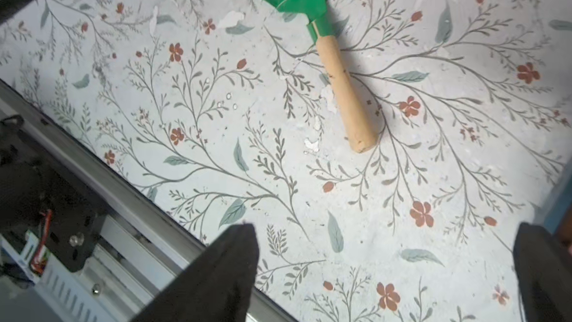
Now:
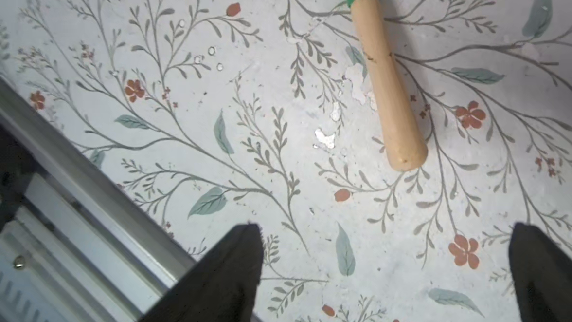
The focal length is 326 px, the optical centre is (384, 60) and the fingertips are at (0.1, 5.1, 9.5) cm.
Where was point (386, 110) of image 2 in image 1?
[345, 110]
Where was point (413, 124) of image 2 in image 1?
[365, 119]
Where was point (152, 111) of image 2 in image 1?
[190, 149]
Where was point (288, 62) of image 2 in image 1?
[281, 93]
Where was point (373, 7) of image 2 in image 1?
[329, 42]
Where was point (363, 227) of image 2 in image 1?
[346, 209]
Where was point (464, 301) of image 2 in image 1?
[428, 256]
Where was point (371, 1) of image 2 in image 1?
[328, 38]
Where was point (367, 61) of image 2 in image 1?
[330, 79]
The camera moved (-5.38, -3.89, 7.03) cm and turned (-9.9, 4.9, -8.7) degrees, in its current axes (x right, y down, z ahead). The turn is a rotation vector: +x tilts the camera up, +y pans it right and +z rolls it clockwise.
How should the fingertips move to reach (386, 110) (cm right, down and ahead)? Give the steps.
In image 1: (345, 110)
Lens distortion: small
Corrected for the turn = (345, 110) rotated by (9.9, -4.9, 8.7) degrees = (314, 45)
Shift in x = 314 - 386 = -72 px
Pixels from centre = 314 - 384 = -70 px
Depth = (focal length * move right - pixels from centre * move ahead) / shift = (326 * (-5.38) - (-70) * 7.03) / (-72) = (-1753.88 - (-492.1)) / (-72) = -1261.78 / (-72) = 17.5 cm
Right of the camera: about 0.2 cm
Down from the camera: about 2.5 cm
Offset = (right, down, depth) - fingertips = (0.2, 2.5, 17.5) - (0.1, 5.1, 9.5) = (0.1, -2.6, 8.0) cm
Would closing now pinch that exact spot? no
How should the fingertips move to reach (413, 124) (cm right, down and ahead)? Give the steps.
In image 1: (365, 119)
Lens distortion: small
Corrected for the turn = (365, 119) rotated by (9.9, -4.9, 8.7) degrees = (333, 57)
Shift in x = 333 - 413 = -80 px
Pixels from centre = 333 - 384 = -51 px
Depth = (focal length * move right - pixels from centre * move ahead) / shift = (326 * (-5.38) - (-51) * 7.03) / (-80) = (-1753.88 - (-358.53)) / (-80) = -1395.35 / (-80) = 17.4 cm
Right of the camera: about 1.5 cm
Down from the camera: about 3.2 cm
Offset = (right, down, depth) - fingertips = (1.5, 3.2, 17.4) - (0.1, 5.1, 9.5) = (1.4, -1.9, 7.9) cm
Would closing now pinch that exact spot? no
